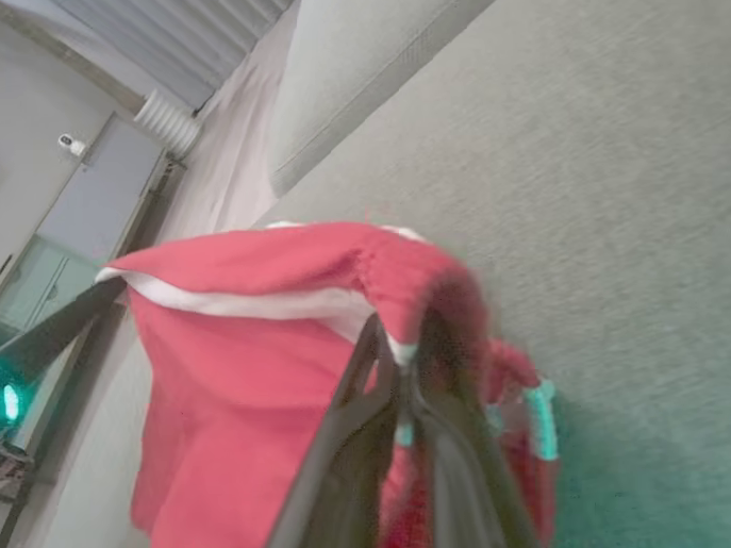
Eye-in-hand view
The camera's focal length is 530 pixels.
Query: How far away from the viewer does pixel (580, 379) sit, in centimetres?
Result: It's about 14.6 cm away.
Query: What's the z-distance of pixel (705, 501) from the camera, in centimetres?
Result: Roughly 11.1 cm from the viewpoint.
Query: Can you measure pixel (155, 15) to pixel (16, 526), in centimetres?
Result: They're about 322.4 cm apart.
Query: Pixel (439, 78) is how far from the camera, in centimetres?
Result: About 32.5 cm from the camera.
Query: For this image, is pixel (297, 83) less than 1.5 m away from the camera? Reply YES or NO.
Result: YES
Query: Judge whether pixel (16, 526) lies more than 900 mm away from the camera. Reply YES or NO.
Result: YES
